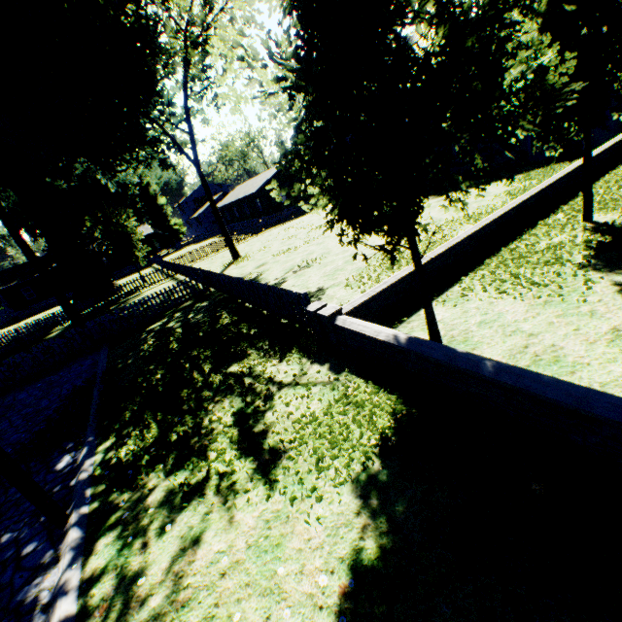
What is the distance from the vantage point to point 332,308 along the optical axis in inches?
283

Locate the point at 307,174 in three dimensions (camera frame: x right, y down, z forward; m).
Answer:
(-0.05, -2.06, 4.70)

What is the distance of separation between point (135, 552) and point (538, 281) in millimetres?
9173

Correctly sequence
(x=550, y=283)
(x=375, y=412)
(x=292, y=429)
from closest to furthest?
(x=375, y=412), (x=292, y=429), (x=550, y=283)

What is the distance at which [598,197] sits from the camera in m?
10.5

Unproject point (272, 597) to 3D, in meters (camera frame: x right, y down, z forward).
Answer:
(-0.42, 3.11, 3.38)

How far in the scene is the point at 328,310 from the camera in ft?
23.5

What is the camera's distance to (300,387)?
6586mm

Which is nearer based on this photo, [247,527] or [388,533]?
[388,533]

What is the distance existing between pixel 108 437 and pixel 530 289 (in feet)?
33.9

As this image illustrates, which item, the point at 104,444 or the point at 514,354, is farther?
the point at 104,444

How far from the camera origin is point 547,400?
3.55 meters

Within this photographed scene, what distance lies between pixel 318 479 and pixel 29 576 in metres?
4.61

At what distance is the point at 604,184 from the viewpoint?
36.8 feet

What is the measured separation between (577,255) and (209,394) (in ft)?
31.5

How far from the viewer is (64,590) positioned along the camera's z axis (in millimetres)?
4199

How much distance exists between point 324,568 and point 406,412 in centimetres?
239

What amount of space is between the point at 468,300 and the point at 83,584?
338 inches

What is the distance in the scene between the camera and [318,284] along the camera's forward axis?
12406 mm

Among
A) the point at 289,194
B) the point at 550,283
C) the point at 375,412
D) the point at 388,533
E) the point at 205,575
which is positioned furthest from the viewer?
the point at 289,194

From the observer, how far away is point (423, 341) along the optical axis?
5129 millimetres

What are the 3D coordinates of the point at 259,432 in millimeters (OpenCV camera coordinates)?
(-969, 2272, 5793)

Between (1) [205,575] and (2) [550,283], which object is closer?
(1) [205,575]
